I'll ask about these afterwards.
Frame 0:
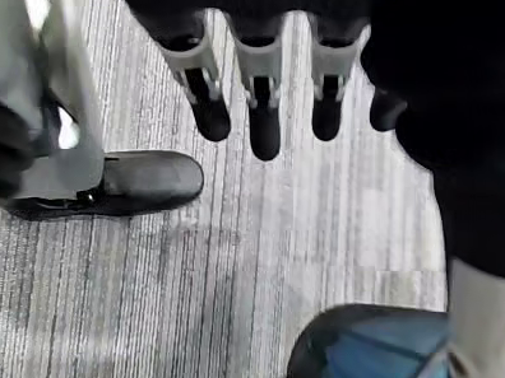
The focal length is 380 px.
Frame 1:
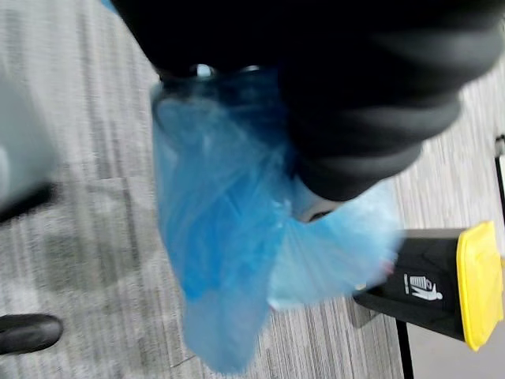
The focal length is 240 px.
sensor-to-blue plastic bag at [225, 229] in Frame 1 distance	100 millimeters
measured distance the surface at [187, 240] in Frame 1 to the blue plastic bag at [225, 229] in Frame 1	18 millimeters
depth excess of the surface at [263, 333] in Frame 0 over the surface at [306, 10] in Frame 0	388 millimeters
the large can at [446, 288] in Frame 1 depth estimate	679 millimeters
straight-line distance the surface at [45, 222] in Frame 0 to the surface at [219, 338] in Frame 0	230 millimeters
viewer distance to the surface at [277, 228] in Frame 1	99 millimeters
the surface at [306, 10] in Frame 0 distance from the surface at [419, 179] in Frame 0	529 millimeters
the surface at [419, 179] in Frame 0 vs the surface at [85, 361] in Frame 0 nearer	the surface at [85, 361] in Frame 0
